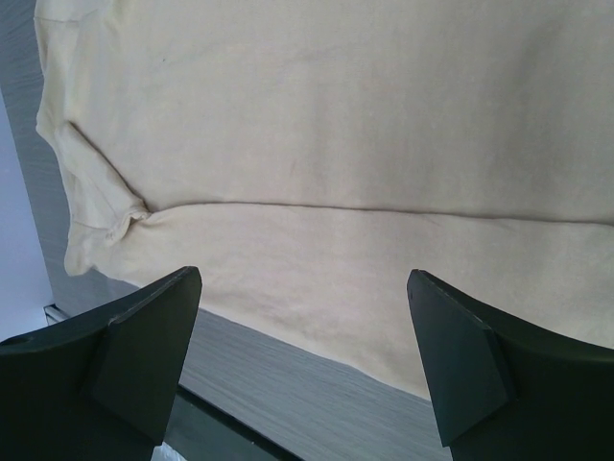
Query: which is deeper the tan cloth at [317, 145] or the spot at pixel [447, 161]
Result: tan cloth at [317, 145]
Query: How far is the spot at pixel [407, 268] from me, looking through this camera? Answer in cm. Digits only.
Result: 23.6
Query: What distance separates the spot at pixel [447, 161] from the tan cloth at [317, 145]? Answer in cm. Digits only.
Result: 8.9
Query: If I'm looking through this camera, how far away is the spot at pixel [103, 84]? Answer in cm. Digits only.
Result: 40.8
